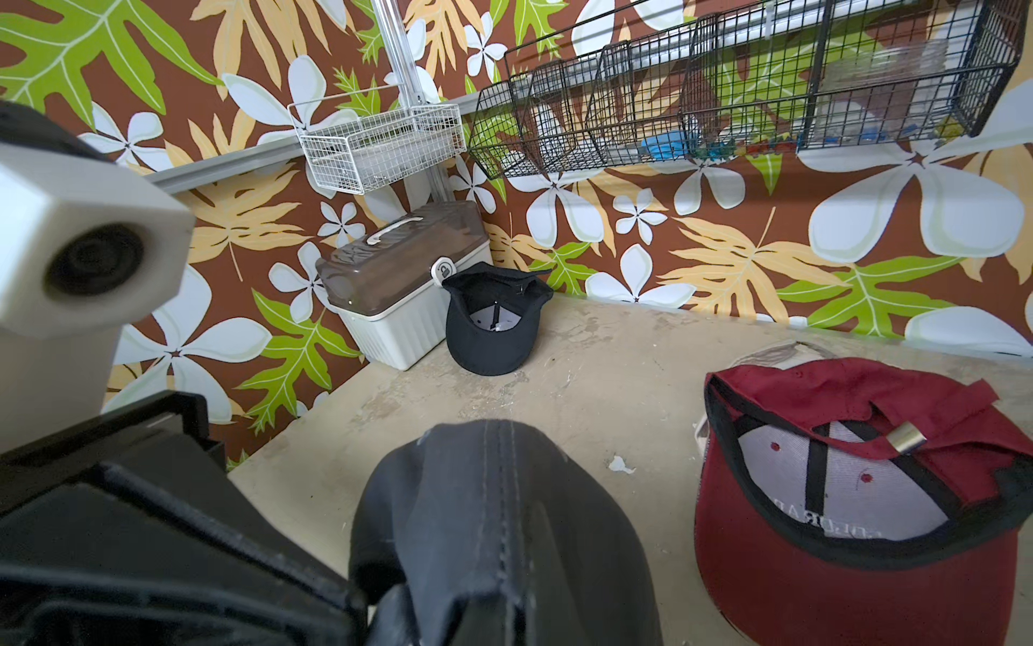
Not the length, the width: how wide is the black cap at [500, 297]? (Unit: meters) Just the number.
0.168
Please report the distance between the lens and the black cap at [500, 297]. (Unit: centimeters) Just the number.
77.7
